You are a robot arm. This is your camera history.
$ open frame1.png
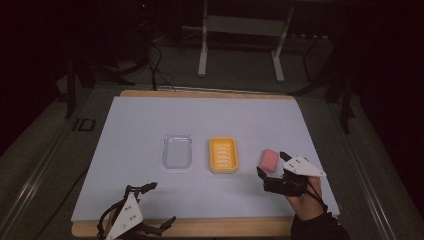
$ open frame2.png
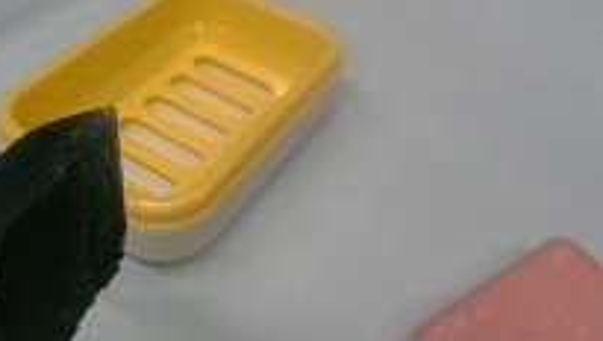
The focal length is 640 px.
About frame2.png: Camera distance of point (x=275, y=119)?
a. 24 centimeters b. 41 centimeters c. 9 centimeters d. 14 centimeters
a
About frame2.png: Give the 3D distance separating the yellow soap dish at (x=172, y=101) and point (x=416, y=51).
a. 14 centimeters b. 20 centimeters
a
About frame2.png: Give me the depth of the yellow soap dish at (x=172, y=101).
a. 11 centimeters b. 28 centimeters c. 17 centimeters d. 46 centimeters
b
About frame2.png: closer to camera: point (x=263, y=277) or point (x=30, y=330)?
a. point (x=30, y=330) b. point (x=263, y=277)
a
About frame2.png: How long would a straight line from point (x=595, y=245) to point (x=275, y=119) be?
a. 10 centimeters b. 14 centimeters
b
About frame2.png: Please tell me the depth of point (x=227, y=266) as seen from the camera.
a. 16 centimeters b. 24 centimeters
b
